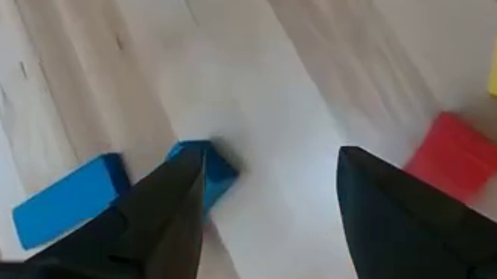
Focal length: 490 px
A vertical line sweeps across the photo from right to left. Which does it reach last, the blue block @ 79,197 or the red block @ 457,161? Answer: the blue block
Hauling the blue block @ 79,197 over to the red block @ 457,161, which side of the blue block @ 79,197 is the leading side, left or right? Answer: right
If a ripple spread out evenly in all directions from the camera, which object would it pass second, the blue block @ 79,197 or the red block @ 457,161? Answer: the blue block
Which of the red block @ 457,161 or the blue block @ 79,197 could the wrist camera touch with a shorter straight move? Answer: the red block
